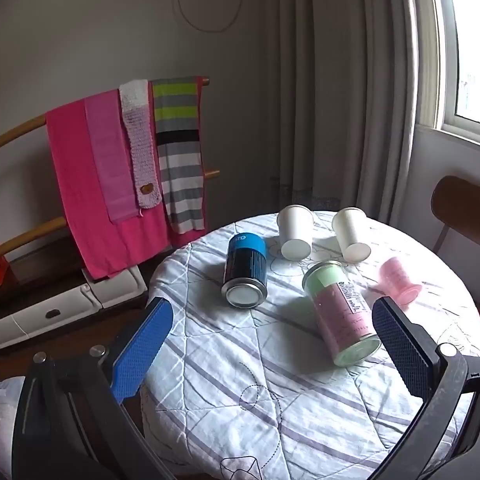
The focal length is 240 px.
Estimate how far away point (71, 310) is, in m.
0.859
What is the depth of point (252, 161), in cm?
147.5
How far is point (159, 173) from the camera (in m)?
0.926
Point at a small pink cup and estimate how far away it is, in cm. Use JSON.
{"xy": [394, 281], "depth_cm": 30.4}
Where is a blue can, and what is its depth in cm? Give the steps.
Pixel: (244, 288)
Opposite edges: (224, 270), (266, 270)
Apparent span = 266 - 224 = 42 px
Physical span ≈ 5.8 cm
Distance from the camera = focal length × physical span / apparent span = 240 × 5.8 / 42 = 33.1 cm
